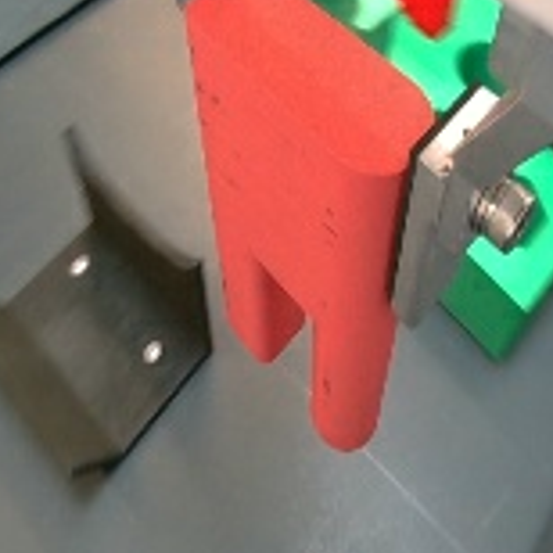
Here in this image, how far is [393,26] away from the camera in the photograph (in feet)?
1.26

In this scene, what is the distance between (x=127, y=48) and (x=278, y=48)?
0.41 meters

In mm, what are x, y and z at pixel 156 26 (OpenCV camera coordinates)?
(-110, -172, 519)

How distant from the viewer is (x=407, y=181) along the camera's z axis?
116mm

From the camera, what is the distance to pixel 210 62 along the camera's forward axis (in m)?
0.14

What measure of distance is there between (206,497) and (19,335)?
0.14 metres

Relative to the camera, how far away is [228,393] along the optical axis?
1.181 ft

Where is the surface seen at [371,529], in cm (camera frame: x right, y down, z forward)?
(5.5, 11.1, 32.3)

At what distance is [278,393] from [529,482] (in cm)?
16.0

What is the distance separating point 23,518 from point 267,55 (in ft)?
0.92

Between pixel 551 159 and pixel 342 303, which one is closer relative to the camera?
pixel 342 303

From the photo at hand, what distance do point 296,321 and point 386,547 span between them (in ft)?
0.52

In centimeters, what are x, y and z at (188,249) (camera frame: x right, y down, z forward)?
(-6.4, -1.5, 41.0)

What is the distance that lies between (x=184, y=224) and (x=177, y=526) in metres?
0.17

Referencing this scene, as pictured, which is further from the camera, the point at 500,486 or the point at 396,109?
the point at 500,486

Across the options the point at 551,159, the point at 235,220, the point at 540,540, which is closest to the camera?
the point at 235,220

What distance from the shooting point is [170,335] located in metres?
0.37

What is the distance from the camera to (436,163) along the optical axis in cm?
10.7

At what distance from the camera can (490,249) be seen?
349mm

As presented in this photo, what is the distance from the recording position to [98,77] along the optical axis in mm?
489

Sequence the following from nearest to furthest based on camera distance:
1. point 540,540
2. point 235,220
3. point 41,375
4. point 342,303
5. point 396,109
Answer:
point 396,109 → point 342,303 → point 235,220 → point 540,540 → point 41,375

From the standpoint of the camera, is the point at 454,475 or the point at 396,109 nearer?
the point at 396,109

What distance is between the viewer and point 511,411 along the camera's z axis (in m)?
0.36
